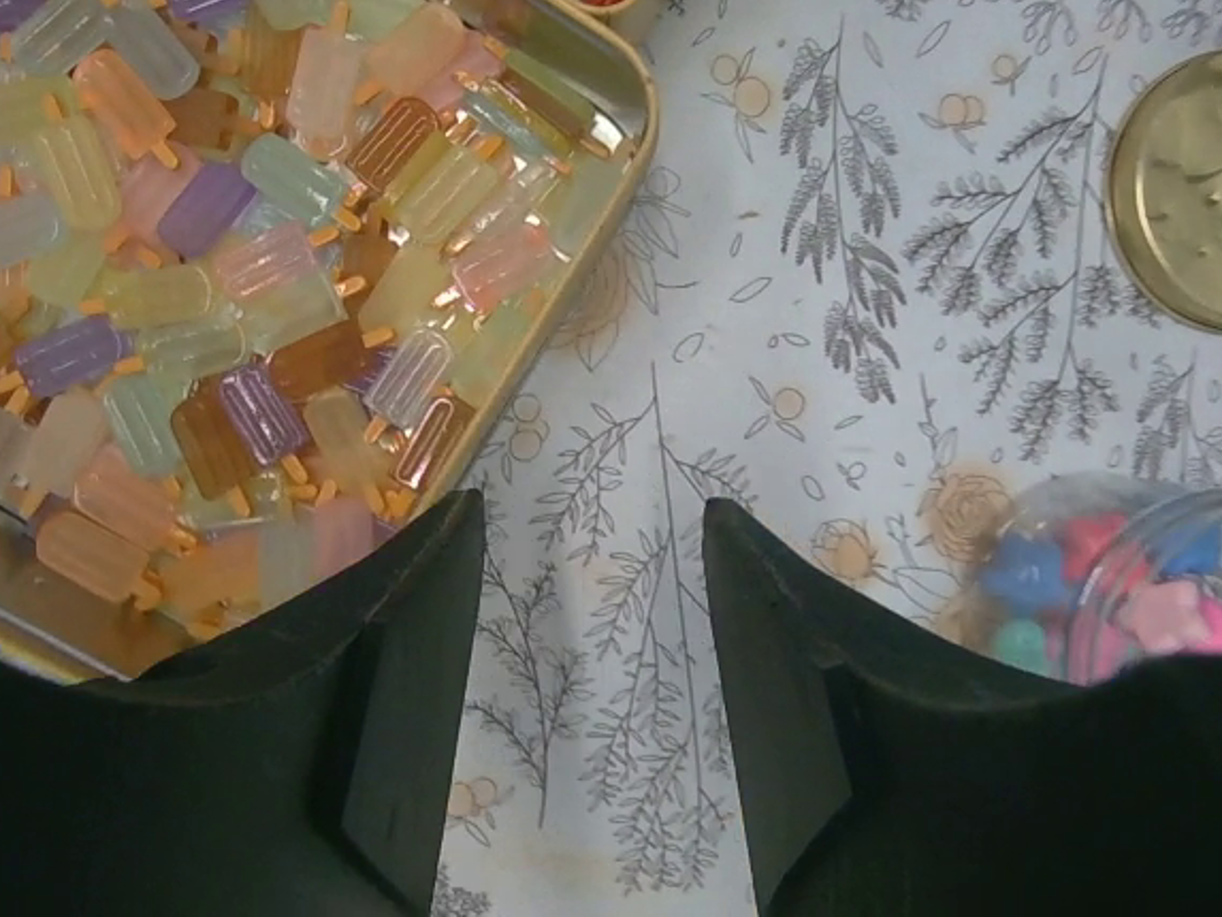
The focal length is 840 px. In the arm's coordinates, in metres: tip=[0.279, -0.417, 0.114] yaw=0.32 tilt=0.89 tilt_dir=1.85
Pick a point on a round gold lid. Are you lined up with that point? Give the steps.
Round gold lid: at (1201, 201)
Where the gripper would land if lowered straight down: (577, 479)
Gap right in the picture ≈ 0.178 m
Gap up in the picture ≈ 0.081 m
Picture right, in the arm's axes = (cos(yaw), sin(yaw)) = (cos(0.32), sin(0.32)) = (0.949, 0.315)
Picture up, in the arm's axes = (-sin(yaw), cos(yaw)) = (-0.315, 0.949)
Move = gap right · picture right + gap up · picture up = 0.178 · (0.949, 0.315) + 0.081 · (-0.315, 0.949) = (0.143, 0.133) m
Target = tip + move = (0.279, -0.417) + (0.143, 0.133) = (0.422, -0.284) m
Distance to move = √(0.143² + 0.133²) = 0.195 m
Lined up (within 0.02 m)? 0.195 ≥ 0.02, so no
